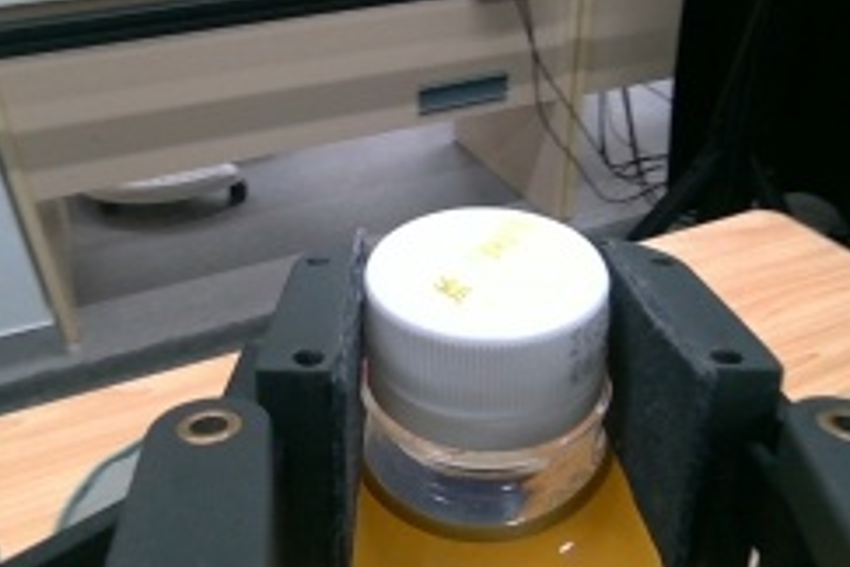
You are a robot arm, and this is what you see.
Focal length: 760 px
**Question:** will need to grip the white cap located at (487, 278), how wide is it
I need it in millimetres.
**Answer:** 26

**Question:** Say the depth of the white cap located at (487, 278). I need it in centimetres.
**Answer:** 8.6

